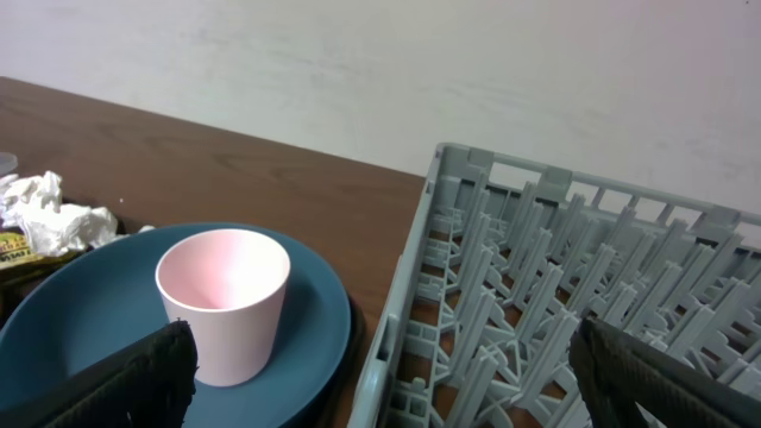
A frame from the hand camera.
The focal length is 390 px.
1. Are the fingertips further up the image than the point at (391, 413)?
Yes
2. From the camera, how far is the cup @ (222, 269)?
Roughly 26.6 centimeters
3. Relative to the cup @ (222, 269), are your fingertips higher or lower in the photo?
Lower
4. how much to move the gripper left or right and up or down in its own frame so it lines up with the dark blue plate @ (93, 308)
Left: 19.9 centimeters and down: 10.1 centimeters
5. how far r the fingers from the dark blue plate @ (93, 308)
Roughly 26.4 centimeters
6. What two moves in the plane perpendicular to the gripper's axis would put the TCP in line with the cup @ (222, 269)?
Left: 10.7 centimeters and down: 7.5 centimeters
